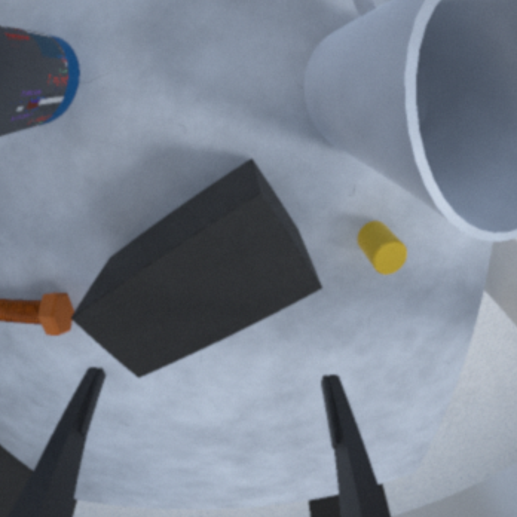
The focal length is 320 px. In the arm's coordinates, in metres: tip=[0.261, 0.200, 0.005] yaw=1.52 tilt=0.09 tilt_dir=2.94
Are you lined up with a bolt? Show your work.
Bolt: at (27, 311)
Where the gripper would land: (215, 315)
Gap right in the image ~ -0.151 m
Gap up in the image ~ -0.042 m
Image right, in the arm's axes = (cos(yaw), sin(yaw)) = (cos(1.52), sin(1.52)) = (0.051, 0.999)
Image up, in the arm's axes = (-sin(yaw), cos(yaw)) = (-0.999, 0.051)
Move = gap right * image right + gap up * image up = -0.151 * (0.051, 0.999) + (-0.042) * (-0.999, 0.051) = (0.034, -0.153) m
Target = tip + move = (0.261, 0.200) + (0.034, -0.153) = (0.295, 0.047) m
Length of the move = sqrt(0.034**2 + (-0.153)**2) = 0.157 m
Lined up (within 0.02 m)? 0.157 >= 0.02, so no
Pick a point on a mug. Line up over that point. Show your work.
Mug: at (462, 104)
Where the gripper would land: (215, 315)
Gap right in the image ~ 0.126 m
Gap up in the image ~ 0.106 m
Image right, in the arm's axes = (cos(yaw), sin(yaw)) = (cos(1.52), sin(1.52)) = (0.051, 0.999)
Image up, in the arm's axes = (-sin(yaw), cos(yaw)) = (-0.999, 0.051)
Move = gap right * image right + gap up * image up = 0.126 * (0.051, 0.999) + 0.106 * (-0.999, 0.051) = (-0.099, 0.131) m
Target = tip + move = (0.261, 0.200) + (-0.099, 0.131) = (0.162, 0.331) m
Length of the move = sqrt((-0.099)**2 + 0.131**2) = 0.164 m
Lined up before the move (within 0.02 m)? 0.164 >= 0.02, so no
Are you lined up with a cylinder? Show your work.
Cylinder: at (382, 247)
Where the gripper would land: (215, 315)
Gap right in the image ~ 0.094 m
Gap up in the image ~ 0.018 m
Image right, in the arm's axes = (cos(yaw), sin(yaw)) = (cos(1.52), sin(1.52)) = (0.051, 0.999)
Image up, in the arm's axes = (-sin(yaw), cos(yaw)) = (-0.999, 0.051)
Move = gap right * image right + gap up * image up = 0.094 * (0.051, 0.999) + 0.018 * (-0.999, 0.051) = (-0.013, 0.095) m
Target = tip + move = (0.261, 0.200) + (-0.013, 0.095) = (0.248, 0.295) m
Length of the move = sqrt((-0.013)**2 + 0.095**2) = 0.096 m
Lined up (within 0.02 m)? 0.096 >= 0.02, so no
